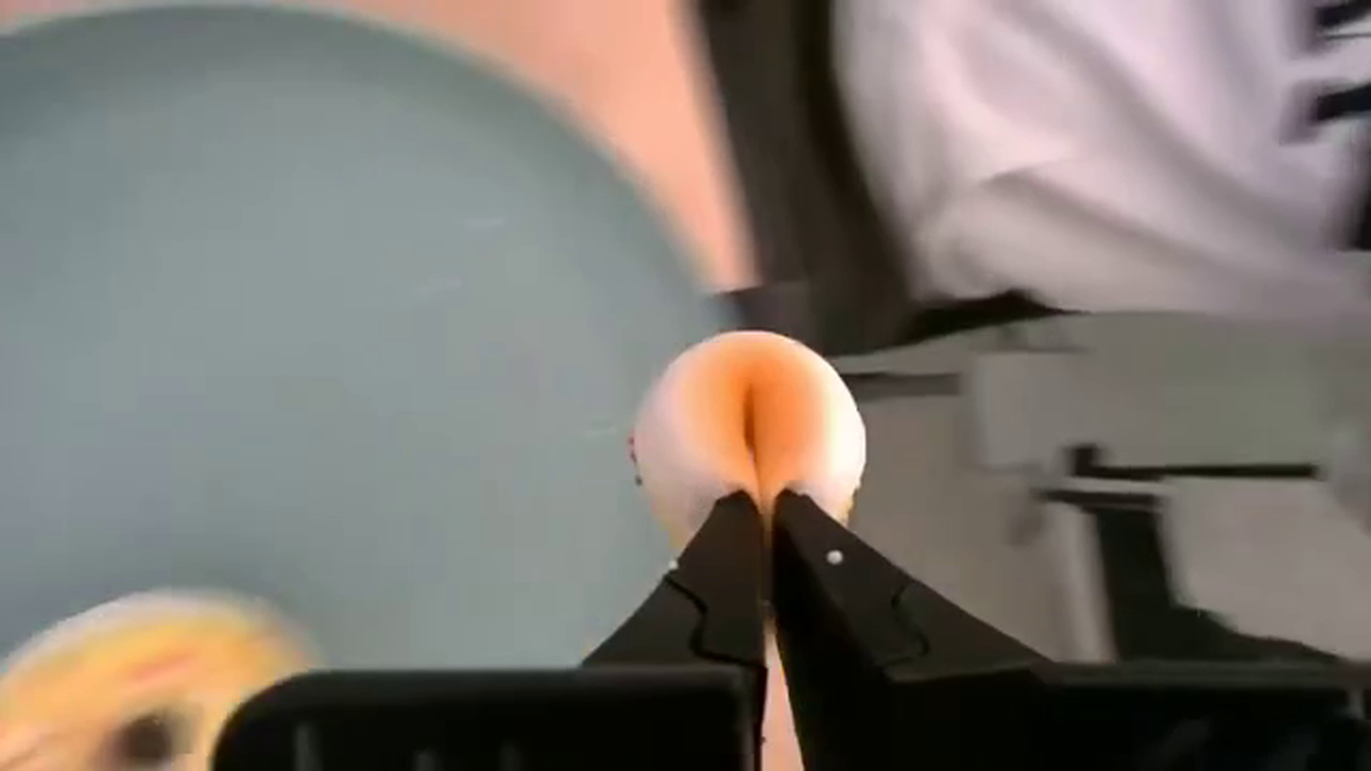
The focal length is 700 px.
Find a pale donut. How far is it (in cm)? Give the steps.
Pixel: (750, 427)
Endpoints: (632, 449), (859, 416)
Size in pixels = sqrt((859 - 632)^2 + (449 - 416)^2) = 229 px
Real size ≈ 3.8 cm
Distance from the camera = focal length * real size / size in pixels = 700 * 3.8 / 229 = 11.6 cm
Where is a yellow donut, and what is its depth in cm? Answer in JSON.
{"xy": [125, 684], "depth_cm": 11.6}
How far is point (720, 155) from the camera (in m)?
0.226
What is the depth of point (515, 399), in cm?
17.5
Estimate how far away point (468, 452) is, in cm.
16.6
